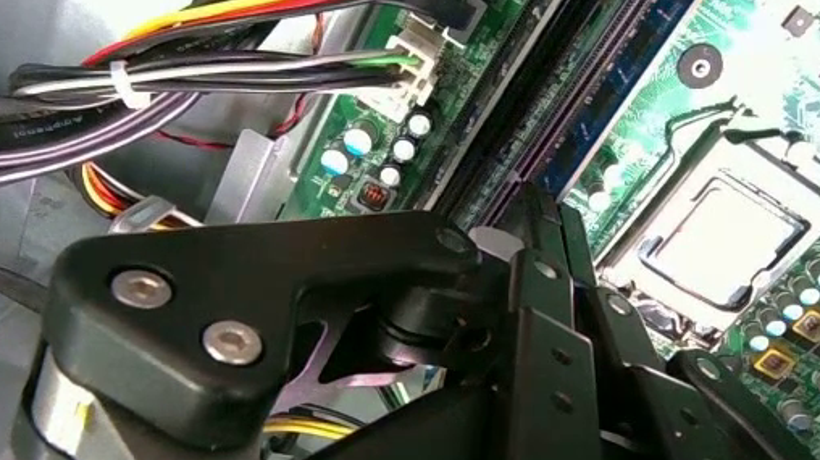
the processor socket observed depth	188 millimeters
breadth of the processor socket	55 millimeters
